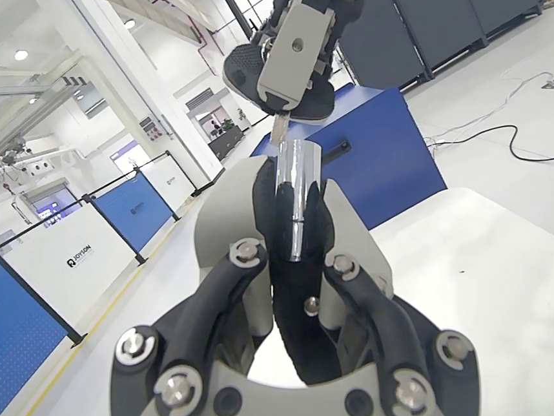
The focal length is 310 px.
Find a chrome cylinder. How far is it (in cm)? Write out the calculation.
Pixel: (300, 158)
Edges: (296, 261), (299, 140)
Size in the image = sqrt((299 - 296)**2 + (261 - 140)**2) = 121 px
True size ~ 5.0 cm
Distance from the camera = focal length * true size / size in the image = 310 * 5.0 / 121 = 12.8 cm
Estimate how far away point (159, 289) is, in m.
2.992
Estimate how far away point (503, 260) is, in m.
0.376
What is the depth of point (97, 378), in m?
2.065
